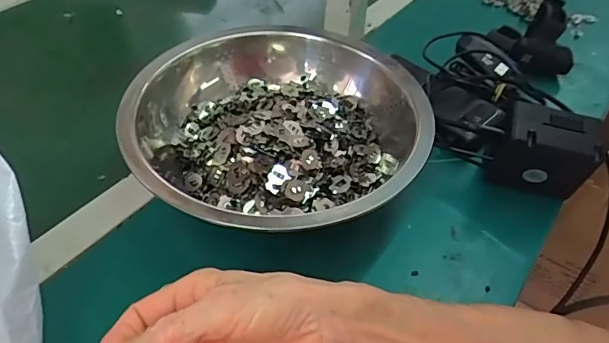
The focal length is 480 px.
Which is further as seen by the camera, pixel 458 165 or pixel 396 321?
pixel 458 165

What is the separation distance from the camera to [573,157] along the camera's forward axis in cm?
39.8

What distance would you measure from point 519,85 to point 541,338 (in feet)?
1.06

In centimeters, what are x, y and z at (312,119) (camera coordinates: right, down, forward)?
(0.7, -4.8, 43.5)

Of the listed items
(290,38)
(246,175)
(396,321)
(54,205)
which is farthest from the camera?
(290,38)

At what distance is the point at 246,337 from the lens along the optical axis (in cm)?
25.2

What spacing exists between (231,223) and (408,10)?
1.704ft

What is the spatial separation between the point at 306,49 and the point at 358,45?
0.06 meters

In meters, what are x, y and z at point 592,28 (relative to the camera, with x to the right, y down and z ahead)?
(0.416, -0.207, 0.689)

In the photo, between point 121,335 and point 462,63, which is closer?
point 121,335

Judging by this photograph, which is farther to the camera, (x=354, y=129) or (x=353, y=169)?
(x=354, y=129)

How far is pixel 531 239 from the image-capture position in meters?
0.42

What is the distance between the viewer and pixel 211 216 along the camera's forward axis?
1.084 feet

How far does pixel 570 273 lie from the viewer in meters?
1.03

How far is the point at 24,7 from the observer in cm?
69.3

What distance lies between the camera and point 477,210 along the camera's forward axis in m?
0.44

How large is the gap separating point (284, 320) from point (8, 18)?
0.64m

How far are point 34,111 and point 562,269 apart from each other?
1.04m

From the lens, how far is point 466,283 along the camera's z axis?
38.3 cm

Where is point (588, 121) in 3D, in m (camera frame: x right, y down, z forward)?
(0.244, -0.043, 0.411)

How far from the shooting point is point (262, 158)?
15.31 inches

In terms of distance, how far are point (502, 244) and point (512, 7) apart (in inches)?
18.20

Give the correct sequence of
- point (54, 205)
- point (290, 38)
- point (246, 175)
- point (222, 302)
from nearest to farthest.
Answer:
1. point (222, 302)
2. point (246, 175)
3. point (54, 205)
4. point (290, 38)
